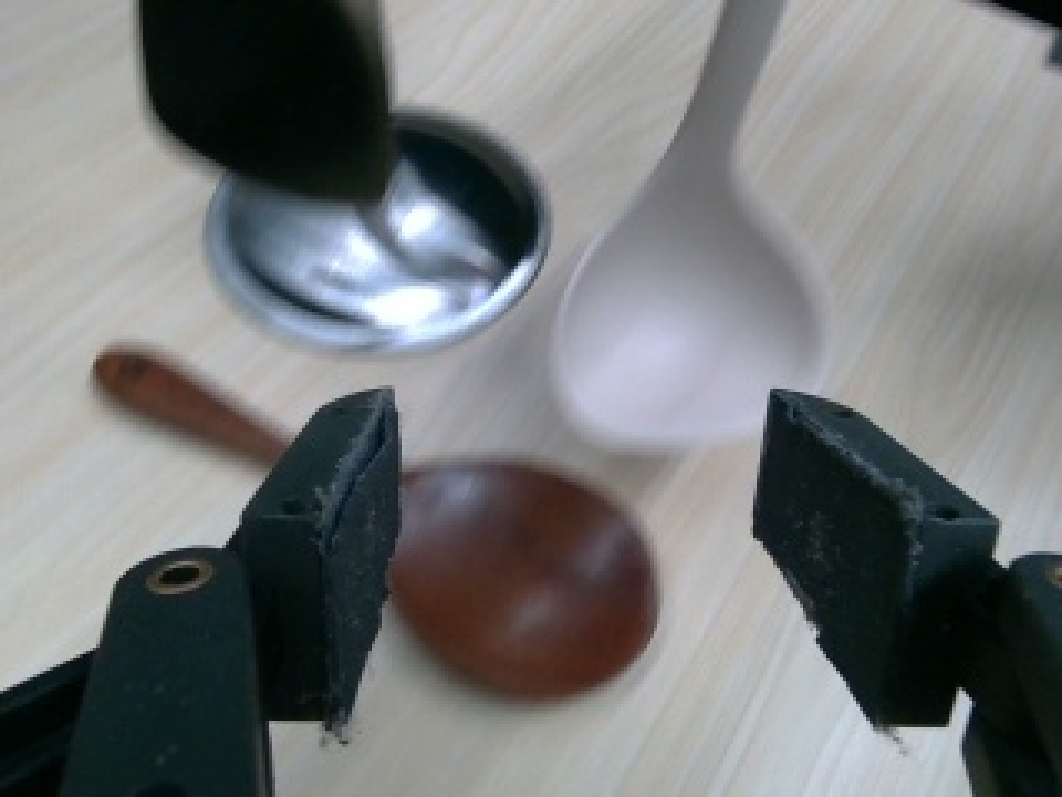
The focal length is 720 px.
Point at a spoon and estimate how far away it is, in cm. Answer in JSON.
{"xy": [526, 592], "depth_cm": 22.7}
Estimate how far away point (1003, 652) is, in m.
0.07
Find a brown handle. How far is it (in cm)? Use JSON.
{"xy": [154, 390], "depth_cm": 25.2}
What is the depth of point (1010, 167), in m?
0.37
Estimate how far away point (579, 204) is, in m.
0.34
